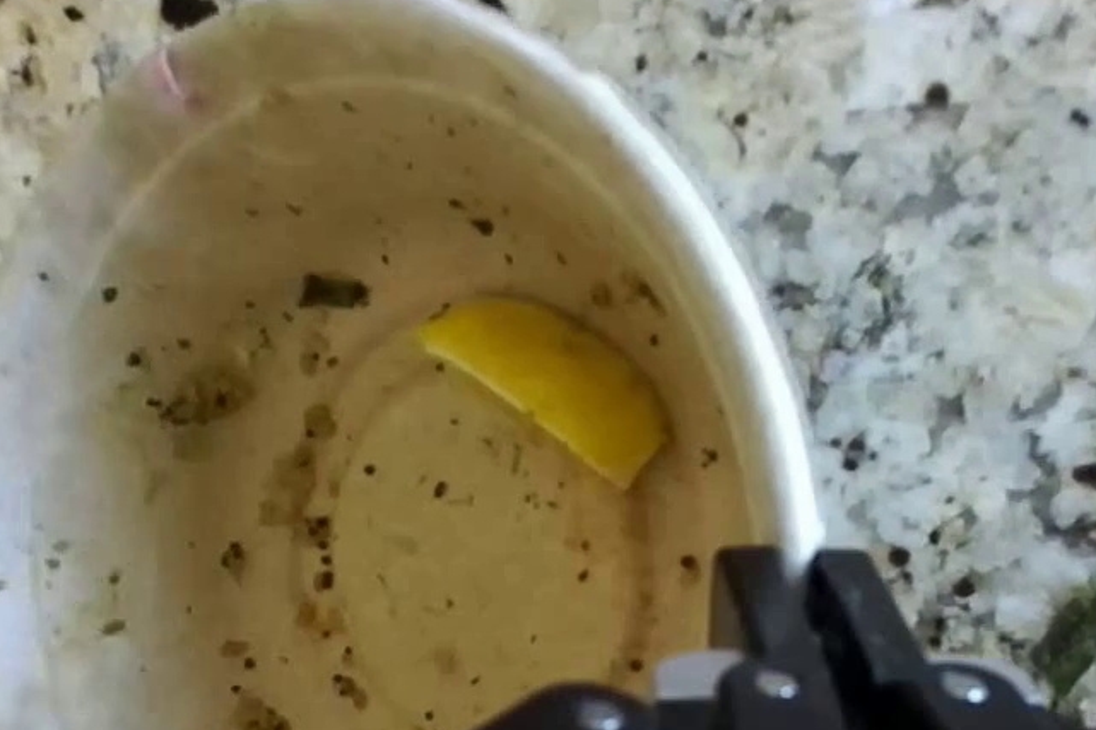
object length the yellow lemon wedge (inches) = 2.0
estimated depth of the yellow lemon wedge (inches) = 10.1
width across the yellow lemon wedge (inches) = 0.9
